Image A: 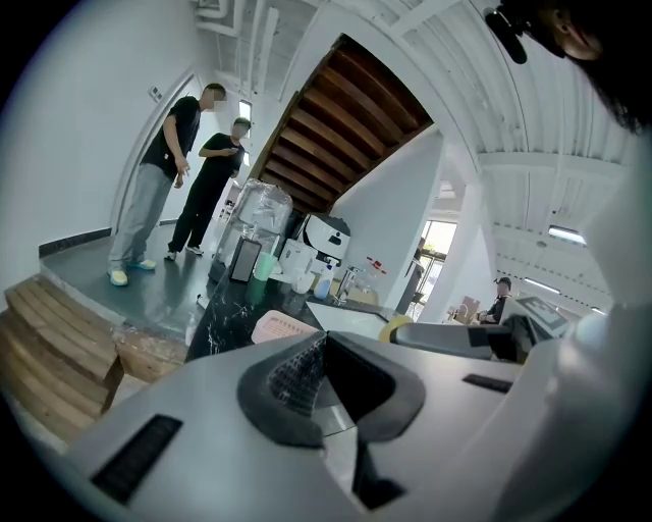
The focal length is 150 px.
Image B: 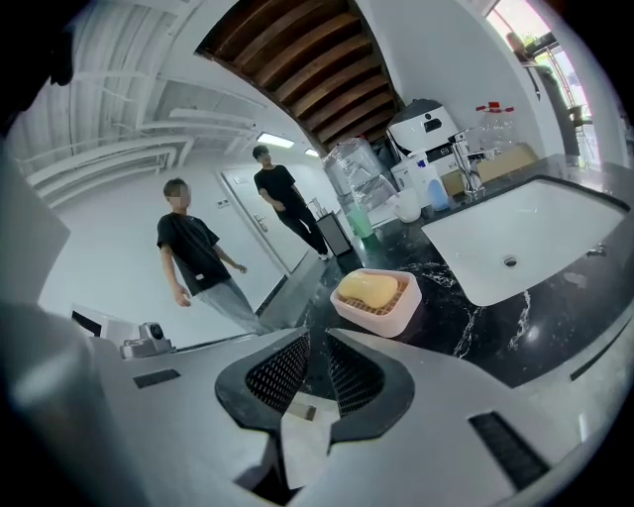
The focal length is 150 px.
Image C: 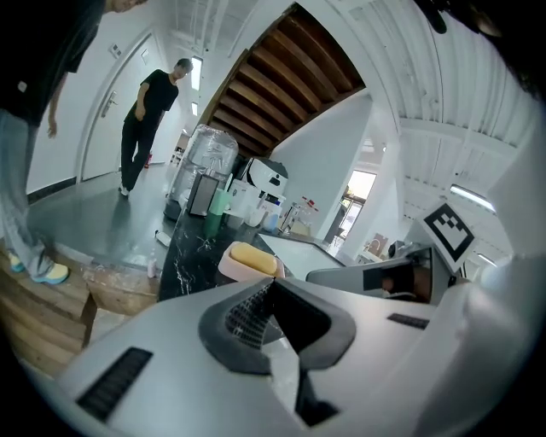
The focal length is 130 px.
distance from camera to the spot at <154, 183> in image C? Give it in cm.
Its depth is about 180 cm.
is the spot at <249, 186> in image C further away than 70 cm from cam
yes
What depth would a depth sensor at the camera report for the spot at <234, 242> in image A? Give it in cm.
Maybe 127 cm.
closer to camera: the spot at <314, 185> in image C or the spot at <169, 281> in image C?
I'd say the spot at <169, 281> in image C.
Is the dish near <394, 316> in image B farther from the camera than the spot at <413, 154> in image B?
no
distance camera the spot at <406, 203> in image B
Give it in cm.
The depth is 34 cm.
